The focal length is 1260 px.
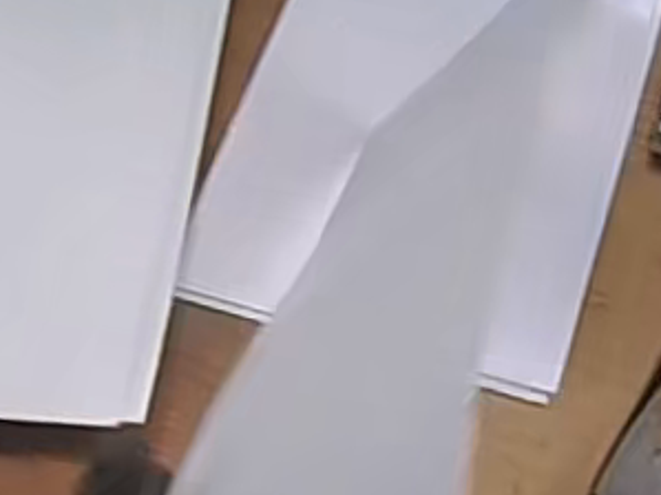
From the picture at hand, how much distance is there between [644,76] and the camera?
679 millimetres

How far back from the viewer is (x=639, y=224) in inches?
25.77

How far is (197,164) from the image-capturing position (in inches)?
26.63

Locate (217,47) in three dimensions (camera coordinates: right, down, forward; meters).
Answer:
(-0.063, -0.112, 0.713)

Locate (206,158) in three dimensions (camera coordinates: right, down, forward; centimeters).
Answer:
(-6.6, -4.8, 68.2)

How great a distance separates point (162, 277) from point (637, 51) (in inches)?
11.24

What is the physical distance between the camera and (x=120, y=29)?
736mm

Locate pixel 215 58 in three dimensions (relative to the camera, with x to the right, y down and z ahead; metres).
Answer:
(-0.063, -0.105, 0.708)

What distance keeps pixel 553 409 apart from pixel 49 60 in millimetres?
345

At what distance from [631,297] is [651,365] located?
0.124ft

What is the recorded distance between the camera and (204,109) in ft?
2.282

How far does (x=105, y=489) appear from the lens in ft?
1.413

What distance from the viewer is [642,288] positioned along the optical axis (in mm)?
639

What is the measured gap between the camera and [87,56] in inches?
28.78

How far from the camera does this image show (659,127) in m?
0.669
